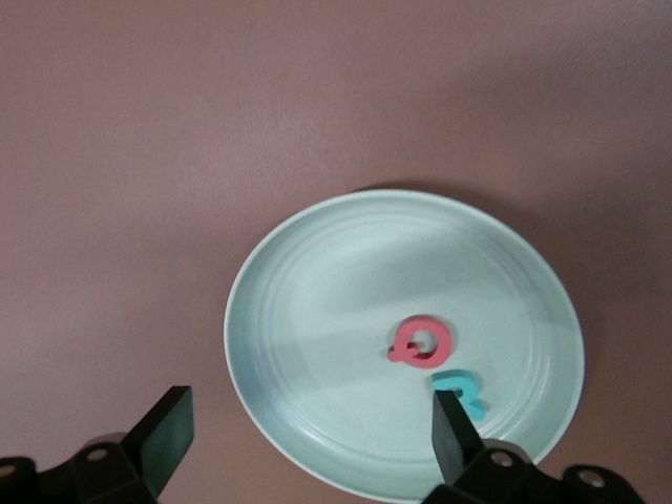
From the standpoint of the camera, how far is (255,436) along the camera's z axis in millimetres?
302

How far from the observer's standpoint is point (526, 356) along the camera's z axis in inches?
9.08

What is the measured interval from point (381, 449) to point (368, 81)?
23.0 centimetres

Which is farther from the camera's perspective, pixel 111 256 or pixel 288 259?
pixel 111 256

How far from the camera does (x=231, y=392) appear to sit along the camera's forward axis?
0.966 feet

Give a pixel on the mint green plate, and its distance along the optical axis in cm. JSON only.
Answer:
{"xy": [315, 315], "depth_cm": 25.6}

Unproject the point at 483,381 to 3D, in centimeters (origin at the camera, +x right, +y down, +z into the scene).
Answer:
(8.7, 7.5, 24.3)

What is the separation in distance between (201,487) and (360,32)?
1.154ft

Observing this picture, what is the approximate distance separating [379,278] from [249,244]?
8.4cm

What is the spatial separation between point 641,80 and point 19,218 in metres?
0.39

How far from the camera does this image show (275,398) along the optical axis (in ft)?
0.89

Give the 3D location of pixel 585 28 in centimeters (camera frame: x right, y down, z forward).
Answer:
(11.3, -10.5, 18.6)

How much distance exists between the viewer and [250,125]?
0.764 ft

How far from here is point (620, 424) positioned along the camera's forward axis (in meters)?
0.24

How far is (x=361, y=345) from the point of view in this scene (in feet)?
0.84

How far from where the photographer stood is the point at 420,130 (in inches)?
8.44

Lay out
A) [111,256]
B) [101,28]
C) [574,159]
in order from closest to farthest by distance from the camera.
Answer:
[574,159] → [101,28] → [111,256]

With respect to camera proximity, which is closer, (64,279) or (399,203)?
(399,203)
